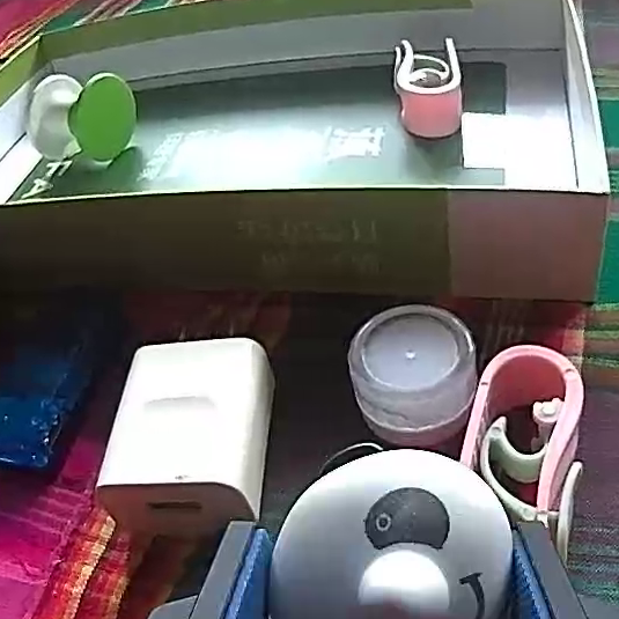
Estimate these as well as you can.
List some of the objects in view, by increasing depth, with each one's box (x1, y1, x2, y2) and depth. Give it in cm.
white power adapter: [96, 338, 273, 537]; 13.7 cm
pink clip: [460, 345, 584, 531]; 14.8 cm
pink clip: [395, 37, 463, 139]; 23.2 cm
green and white knob: [28, 72, 137, 165]; 23.9 cm

